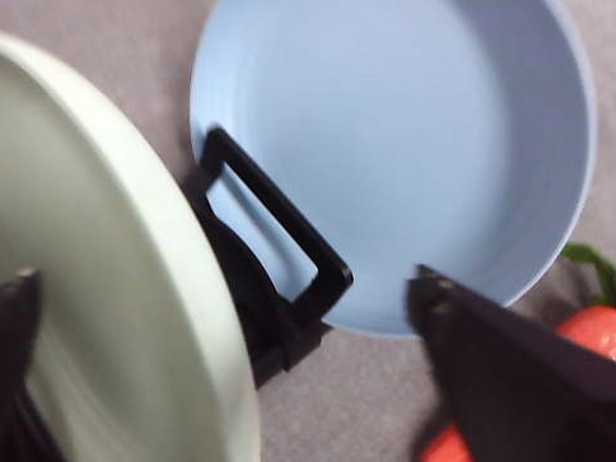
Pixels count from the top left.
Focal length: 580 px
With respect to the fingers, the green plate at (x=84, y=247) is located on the left.
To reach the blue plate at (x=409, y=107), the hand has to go right.
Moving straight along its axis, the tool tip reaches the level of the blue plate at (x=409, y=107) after 0.17 m.
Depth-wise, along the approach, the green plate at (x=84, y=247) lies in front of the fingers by 0.06 m.
